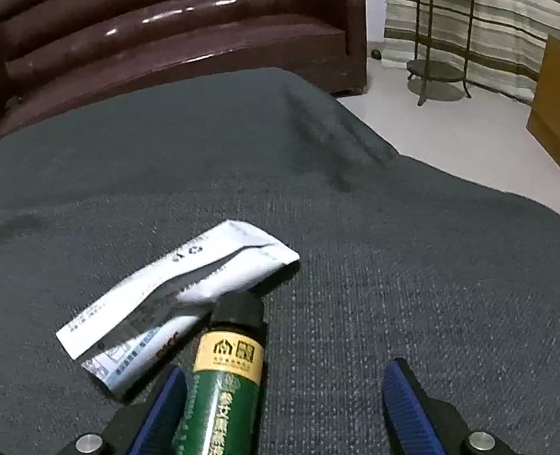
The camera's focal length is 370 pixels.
Point [319, 268] appears at a camera distance of 15.3 cm.
Point [202, 43] appears at a camera distance of 141.8 cm.
Point [369, 291] appears at a camera distance of 14.2 cm.
Point [352, 377] appears at a camera distance of 11.7 cm.
Point [143, 436] appears at a camera distance of 6.9 cm.
Point [473, 65] appears at a camera distance of 154.8 cm.
